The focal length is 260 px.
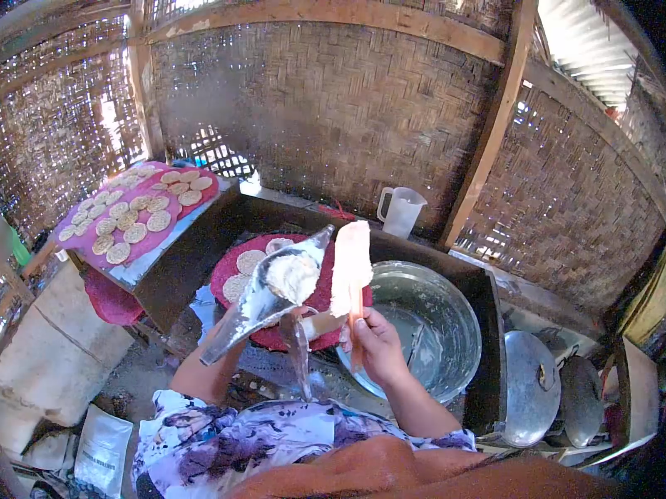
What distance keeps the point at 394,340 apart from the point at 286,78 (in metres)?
0.83

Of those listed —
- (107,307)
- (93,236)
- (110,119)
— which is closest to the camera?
(93,236)

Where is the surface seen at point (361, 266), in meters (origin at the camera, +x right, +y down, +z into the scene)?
(0.035, 0.021, 0.307)

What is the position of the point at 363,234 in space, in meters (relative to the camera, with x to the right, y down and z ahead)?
(0.035, -0.017, 0.294)

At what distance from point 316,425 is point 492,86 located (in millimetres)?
889

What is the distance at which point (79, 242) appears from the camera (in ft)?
1.64

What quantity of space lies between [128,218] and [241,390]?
61.6cm

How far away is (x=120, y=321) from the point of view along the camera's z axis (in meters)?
0.65

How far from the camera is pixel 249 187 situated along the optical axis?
1.07 metres

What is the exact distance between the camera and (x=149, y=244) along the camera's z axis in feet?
1.85

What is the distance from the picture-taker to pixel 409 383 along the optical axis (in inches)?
12.29

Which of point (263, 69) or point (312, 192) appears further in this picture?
point (312, 192)

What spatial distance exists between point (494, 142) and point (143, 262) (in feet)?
3.26

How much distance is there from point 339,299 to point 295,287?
5.5cm

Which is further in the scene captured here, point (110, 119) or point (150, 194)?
point (110, 119)

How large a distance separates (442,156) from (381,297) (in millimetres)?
506

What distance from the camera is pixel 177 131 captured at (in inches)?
40.41

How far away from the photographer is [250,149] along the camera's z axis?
957 mm

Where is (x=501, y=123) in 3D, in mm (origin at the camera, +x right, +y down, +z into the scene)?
(465, -338, 518)

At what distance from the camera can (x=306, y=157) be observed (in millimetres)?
922

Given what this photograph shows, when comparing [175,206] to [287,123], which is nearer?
[175,206]

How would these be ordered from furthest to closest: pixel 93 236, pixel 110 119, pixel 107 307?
pixel 110 119
pixel 107 307
pixel 93 236

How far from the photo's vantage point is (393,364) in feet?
1.01
